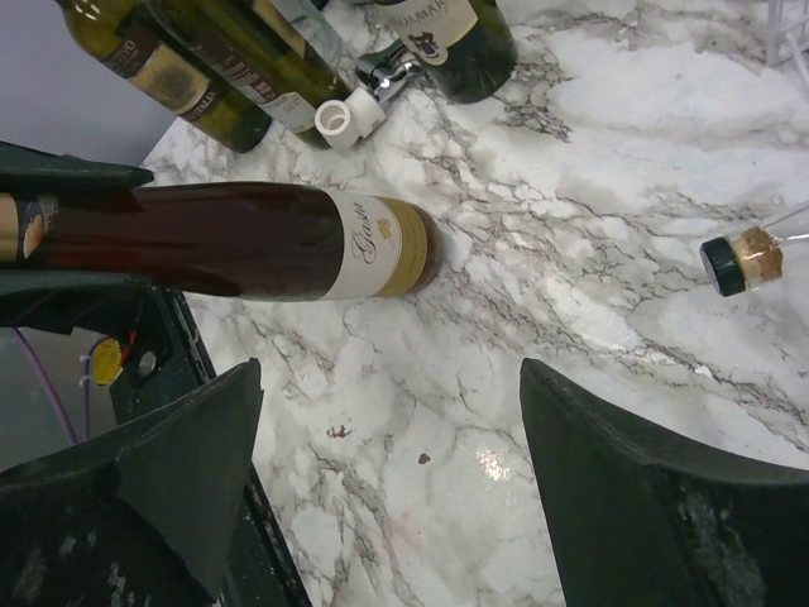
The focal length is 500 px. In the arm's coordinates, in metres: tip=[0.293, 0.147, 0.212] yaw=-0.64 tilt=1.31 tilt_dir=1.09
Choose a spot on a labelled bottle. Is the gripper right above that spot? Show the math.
Labelled bottle: pixel (746, 259)
Going straight down, the gripper lands at: (563, 444)
Gap right in the picture ≈ 0.111 m
Gap up in the picture ≈ 0.065 m
Picture right, in the arm's axes = (cos(yaw), sin(yaw)) = (cos(-0.64), sin(-0.64)) = (0.802, -0.597)
Picture up, in the arm's axes = (-sin(yaw), cos(yaw)) = (0.597, 0.802)
Move = gap right × picture right + gap up × picture up = 0.111 × (0.802, -0.597) + 0.065 × (0.597, 0.802) = (0.128, -0.014) m
Target = tip + move = (0.293, 0.147) + (0.128, -0.014) = (0.421, 0.133) m
Distance to move = √(0.128² + (-0.014)²) = 0.129 m
Lined up (within 0.02 m)? 0.129 ≥ 0.02, so no
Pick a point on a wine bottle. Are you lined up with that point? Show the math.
Wine bottle: pixel (257, 240)
Going straight down, the gripper lands at: (563, 444)
Gap right in the picture ≈ -0.107 m
Gap up in the picture ≈ 0.096 m
Picture right, in the arm's axes = (cos(yaw), sin(yaw)) = (cos(-0.64), sin(-0.64)) = (0.802, -0.597)
Picture up, in the arm's axes = (-sin(yaw), cos(yaw)) = (0.597, 0.802)
Move = gap right × picture right + gap up × picture up = -0.107 × (0.802, -0.597) + 0.096 × (0.597, 0.802) = (-0.029, 0.141) m
Target = tip + move = (0.293, 0.147) + (-0.029, 0.141) = (0.264, 0.288) m
Distance to move = √((-0.029)² + 0.141²) = 0.144 m
Lined up (within 0.02 m)? 0.144 ≥ 0.02, so no
